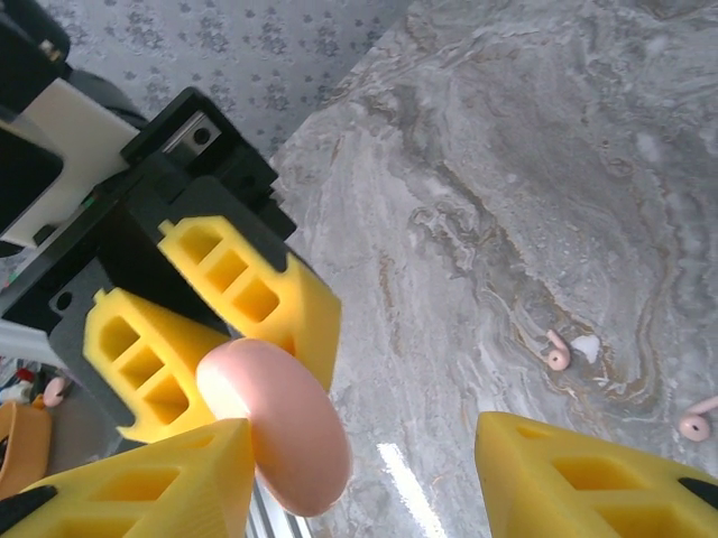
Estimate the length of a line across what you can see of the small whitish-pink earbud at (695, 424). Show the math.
True size ≈ 2.6 cm
Edges: (691, 440), (702, 401)
Size in the image = √((702 − 691)² + (440 − 401)²) = 41 px
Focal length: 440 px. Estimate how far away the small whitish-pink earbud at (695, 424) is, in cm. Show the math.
Distance from the camera = focal length × true size / size in the image = 440 × 2.6 / 41 = 27.9 cm
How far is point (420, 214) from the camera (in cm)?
47.9
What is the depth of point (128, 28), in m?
0.552
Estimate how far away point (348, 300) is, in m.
0.488
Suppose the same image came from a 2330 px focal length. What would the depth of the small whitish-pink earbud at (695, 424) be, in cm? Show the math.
Distance from the camera = focal length × true size / size in the image = 2330 × 2.6 / 41 = 147.8 cm
